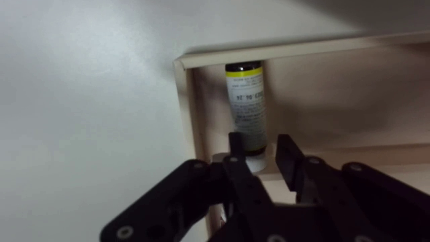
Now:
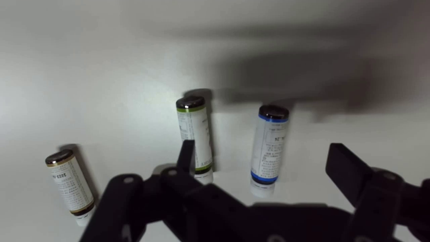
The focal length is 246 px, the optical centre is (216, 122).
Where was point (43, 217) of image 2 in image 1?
out of view
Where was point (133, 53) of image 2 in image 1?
out of view
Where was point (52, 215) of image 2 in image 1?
out of view
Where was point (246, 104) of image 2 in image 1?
out of view
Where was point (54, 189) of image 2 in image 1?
out of view
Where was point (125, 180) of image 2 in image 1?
on the gripper
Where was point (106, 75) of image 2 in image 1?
out of view
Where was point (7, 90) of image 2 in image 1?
out of view
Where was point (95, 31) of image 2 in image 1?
out of view
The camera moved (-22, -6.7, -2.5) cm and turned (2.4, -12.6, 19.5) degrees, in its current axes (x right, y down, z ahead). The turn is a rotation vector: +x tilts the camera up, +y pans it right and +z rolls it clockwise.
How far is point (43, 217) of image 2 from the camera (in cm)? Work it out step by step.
In image 1: out of view, so can't triangulate
Depth ≈ 28.3 cm
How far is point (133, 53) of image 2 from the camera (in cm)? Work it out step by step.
In image 1: out of view, so can't triangulate
Depth ≈ 20.4 cm
